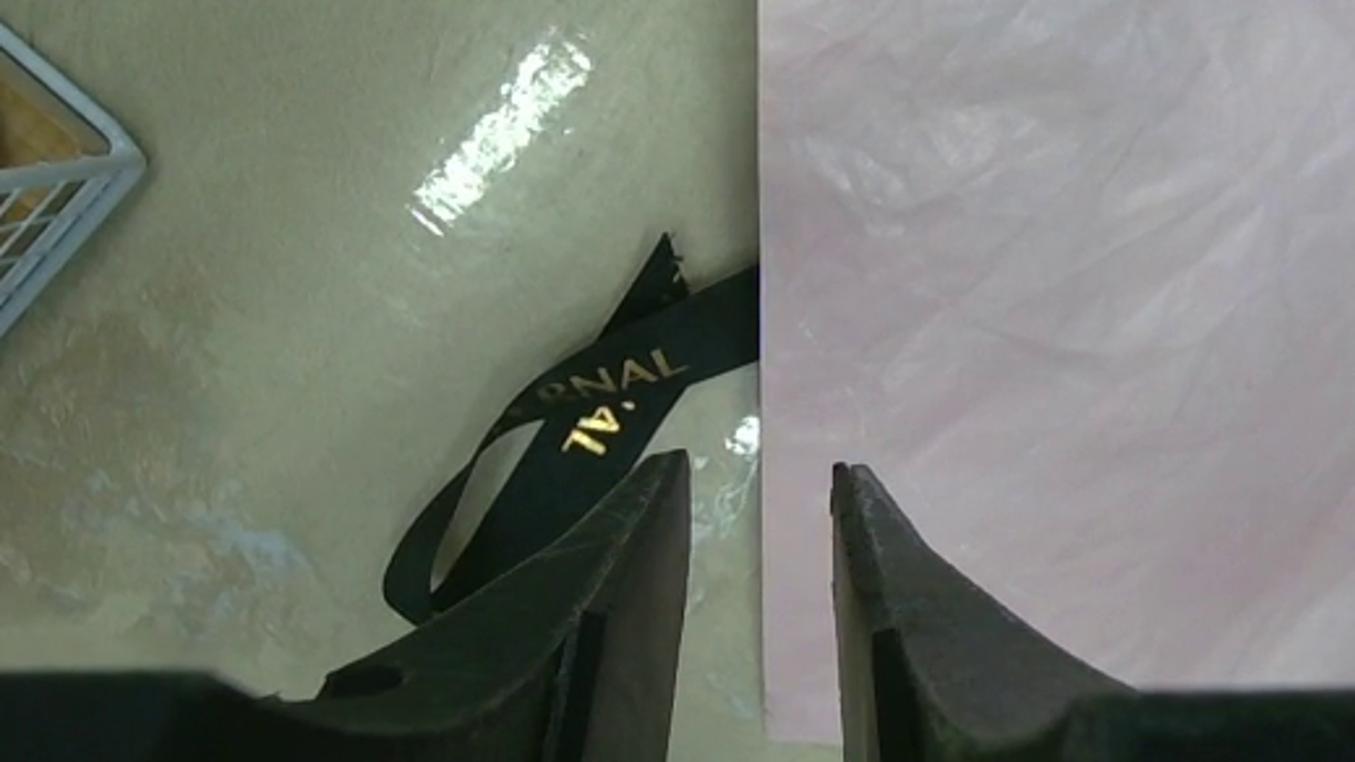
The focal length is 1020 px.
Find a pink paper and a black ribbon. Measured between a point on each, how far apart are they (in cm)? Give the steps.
Pink paper: pixel (1202, 3), depth ≈ 22.4 cm
Black ribbon: pixel (669, 340), depth ≈ 24.0 cm
Gap in the image plane ≈ 14.1 cm
Depth gap = 24.0 − 22.4 = 1.6 cm
Distance = √(gap in the image plane² + depth gap²) = √(14.1² + 1.6²) = 14.2 cm
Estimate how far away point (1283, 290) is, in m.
0.247
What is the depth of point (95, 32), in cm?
22.2
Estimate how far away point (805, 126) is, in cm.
21.7
